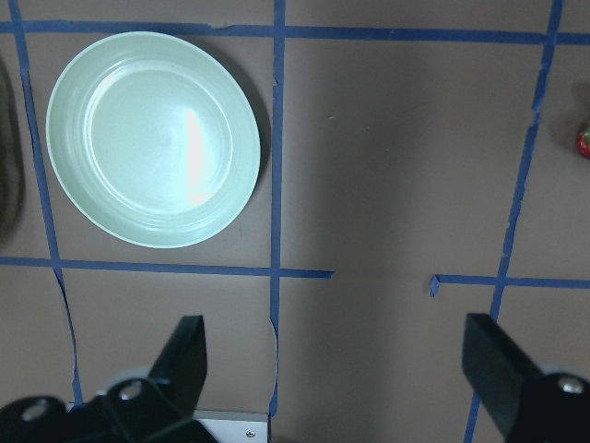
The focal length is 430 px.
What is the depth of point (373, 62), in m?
0.386
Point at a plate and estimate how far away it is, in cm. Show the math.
Pixel: (154, 142)
Edge pixels: (72, 59), (233, 220)
Size in the image = sqrt((233 - 72)^2 + (220 - 59)^2) = 228 px
True size ≈ 19.6 cm
Depth = focal length * true size / size in the image = 430 * 19.6 / 228 = 37.0 cm
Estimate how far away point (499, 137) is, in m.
0.404
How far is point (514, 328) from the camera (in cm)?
47.0
